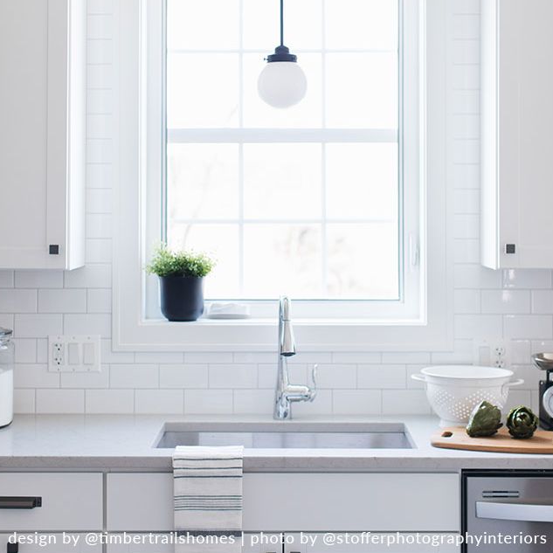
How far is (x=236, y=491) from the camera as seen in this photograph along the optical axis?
2338 mm

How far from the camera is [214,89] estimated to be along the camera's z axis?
3.18 metres

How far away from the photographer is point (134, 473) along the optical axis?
7.79 feet

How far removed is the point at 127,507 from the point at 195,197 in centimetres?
127

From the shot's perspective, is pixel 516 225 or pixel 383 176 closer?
pixel 516 225

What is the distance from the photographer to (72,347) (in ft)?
9.79

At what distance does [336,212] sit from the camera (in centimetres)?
319

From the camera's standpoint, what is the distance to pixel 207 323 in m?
2.99

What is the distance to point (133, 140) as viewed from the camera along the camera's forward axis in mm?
2982

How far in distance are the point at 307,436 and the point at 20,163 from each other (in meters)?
1.31

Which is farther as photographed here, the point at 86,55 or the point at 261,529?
the point at 86,55

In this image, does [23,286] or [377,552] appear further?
[23,286]

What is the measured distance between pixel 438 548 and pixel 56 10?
2023 mm

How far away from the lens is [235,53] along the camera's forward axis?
3170 millimetres

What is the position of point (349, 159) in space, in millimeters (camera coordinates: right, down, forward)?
(278, -450, 3181)

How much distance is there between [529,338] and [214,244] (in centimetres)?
122

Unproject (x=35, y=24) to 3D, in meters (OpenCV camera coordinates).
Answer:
(-0.77, -0.81, 2.65)

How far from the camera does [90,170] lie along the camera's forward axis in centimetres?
299

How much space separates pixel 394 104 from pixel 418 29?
0.94 ft

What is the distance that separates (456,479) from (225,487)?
0.66 metres

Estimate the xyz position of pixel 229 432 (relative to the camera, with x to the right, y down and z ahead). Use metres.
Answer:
(-0.16, 0.54, 2.86)
